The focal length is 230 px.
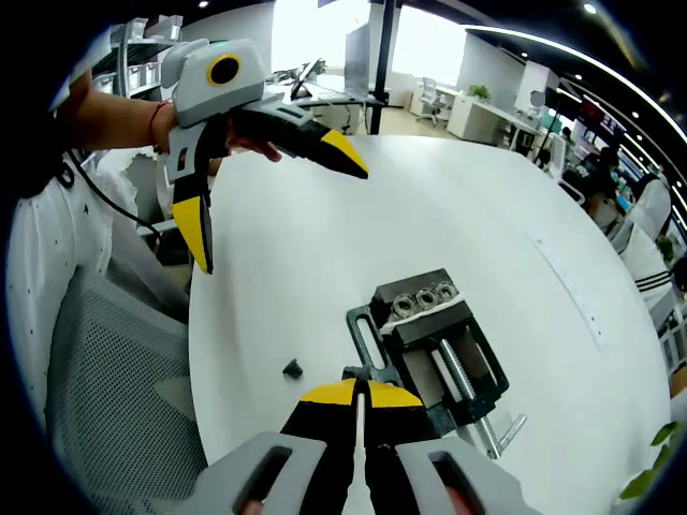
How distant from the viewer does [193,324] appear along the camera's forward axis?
21.0 centimetres

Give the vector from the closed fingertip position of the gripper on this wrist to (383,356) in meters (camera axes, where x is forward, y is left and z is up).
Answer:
(0.082, -0.023, -0.019)

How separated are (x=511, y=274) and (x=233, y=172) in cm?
56.3

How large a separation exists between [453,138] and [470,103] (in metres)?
0.69

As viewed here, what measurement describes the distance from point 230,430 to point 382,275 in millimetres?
241

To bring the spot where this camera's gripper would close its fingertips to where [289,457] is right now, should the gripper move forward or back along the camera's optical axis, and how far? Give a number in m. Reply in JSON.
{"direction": "back", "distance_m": 0.077}

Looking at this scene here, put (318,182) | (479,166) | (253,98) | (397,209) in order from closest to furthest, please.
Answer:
(253,98) → (397,209) → (318,182) → (479,166)

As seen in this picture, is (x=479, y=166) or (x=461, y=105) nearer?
(x=479, y=166)

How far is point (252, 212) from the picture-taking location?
0.33m

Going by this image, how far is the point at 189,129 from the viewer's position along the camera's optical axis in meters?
0.12

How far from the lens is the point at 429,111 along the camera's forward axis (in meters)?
3.13

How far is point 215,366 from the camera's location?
186mm

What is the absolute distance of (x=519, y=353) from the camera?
0.21 m

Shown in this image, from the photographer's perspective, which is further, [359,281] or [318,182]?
[318,182]

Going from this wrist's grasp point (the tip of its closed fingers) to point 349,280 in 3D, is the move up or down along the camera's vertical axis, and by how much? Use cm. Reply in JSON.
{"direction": "up", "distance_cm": 5.2}

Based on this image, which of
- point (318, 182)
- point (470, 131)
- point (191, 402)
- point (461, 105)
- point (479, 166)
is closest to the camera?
point (191, 402)

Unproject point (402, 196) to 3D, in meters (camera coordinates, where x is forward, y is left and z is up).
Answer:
(0.375, -0.080, 0.131)

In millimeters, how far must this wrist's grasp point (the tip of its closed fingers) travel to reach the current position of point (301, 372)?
88

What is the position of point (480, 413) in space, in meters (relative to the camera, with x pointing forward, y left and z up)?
(0.138, -0.100, -0.114)

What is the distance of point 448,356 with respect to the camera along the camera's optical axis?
0.18 meters

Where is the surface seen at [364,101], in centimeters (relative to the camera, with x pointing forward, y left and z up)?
(50.4, -2.3, 47.8)

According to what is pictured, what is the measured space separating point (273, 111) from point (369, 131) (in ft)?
2.48

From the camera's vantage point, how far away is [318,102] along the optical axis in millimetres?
487

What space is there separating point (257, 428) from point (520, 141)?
4.26 meters

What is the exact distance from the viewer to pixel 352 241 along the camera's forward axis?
0.984 ft

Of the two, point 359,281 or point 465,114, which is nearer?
point 359,281

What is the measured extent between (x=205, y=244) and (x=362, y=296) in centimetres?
17.0
